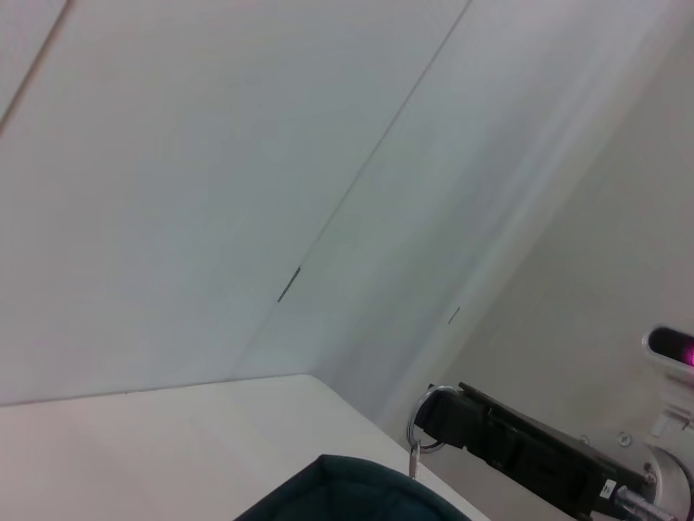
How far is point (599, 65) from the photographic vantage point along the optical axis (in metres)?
1.136

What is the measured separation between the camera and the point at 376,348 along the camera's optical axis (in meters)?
1.067

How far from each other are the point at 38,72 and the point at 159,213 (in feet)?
0.471

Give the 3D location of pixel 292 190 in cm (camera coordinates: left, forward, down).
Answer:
(4.2, 57.1, -6.3)

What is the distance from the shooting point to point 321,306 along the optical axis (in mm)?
780

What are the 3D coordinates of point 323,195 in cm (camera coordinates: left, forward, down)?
(1.6, 62.2, -6.4)

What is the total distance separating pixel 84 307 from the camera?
451 mm

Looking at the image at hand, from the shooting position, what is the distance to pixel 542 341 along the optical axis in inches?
65.62

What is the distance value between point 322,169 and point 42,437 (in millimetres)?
307

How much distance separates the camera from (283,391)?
775 mm

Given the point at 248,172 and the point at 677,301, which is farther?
the point at 677,301

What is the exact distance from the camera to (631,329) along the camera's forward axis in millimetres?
1616

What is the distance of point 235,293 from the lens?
60.2 cm

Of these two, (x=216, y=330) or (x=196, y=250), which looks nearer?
(x=196, y=250)

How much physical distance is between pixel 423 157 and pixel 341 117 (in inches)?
8.56

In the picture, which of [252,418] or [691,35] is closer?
[252,418]

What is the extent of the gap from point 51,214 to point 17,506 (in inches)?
6.70

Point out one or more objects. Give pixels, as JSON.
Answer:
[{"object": "blue bag", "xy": [345, 492]}]
